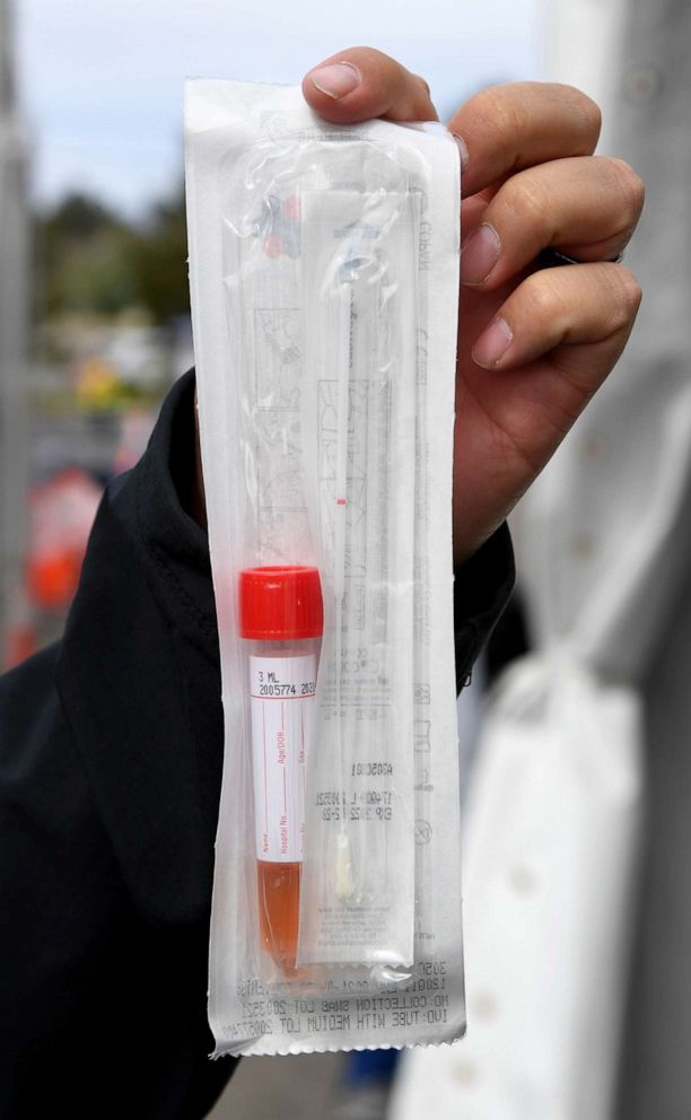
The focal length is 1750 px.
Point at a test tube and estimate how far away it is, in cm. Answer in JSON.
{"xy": [280, 734], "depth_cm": 42.1}
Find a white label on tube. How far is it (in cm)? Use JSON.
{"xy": [281, 751], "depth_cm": 42.1}
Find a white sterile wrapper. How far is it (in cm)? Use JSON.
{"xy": [327, 567], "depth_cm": 43.0}
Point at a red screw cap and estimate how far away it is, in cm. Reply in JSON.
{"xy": [280, 603], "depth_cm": 41.8}
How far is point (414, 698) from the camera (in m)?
0.430
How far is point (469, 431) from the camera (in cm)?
47.3
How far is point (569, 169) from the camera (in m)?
0.445
